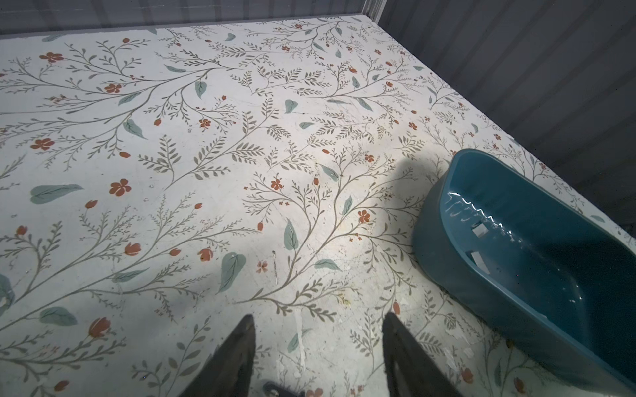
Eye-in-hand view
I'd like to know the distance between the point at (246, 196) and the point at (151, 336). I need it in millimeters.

128 mm.

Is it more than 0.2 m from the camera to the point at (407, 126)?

Yes.

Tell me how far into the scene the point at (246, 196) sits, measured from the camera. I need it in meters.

0.234 m.

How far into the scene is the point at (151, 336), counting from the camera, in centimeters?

16.0 cm.

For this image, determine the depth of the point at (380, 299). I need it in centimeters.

21.8 cm.

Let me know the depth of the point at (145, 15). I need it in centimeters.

34.9 cm.

